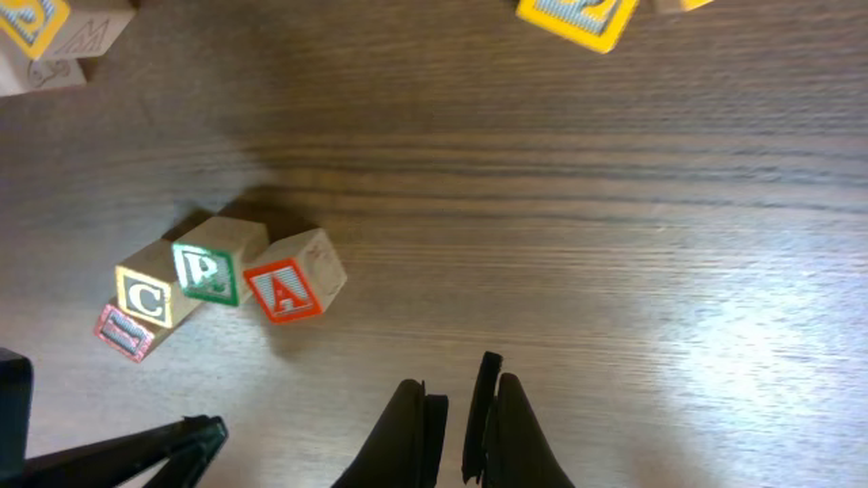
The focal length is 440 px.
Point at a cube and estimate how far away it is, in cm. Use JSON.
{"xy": [155, 302], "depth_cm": 21.7}
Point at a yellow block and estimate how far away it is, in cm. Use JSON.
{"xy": [589, 21], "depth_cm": 12.9}
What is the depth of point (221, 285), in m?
0.202
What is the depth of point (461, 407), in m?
0.250
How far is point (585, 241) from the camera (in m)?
0.192
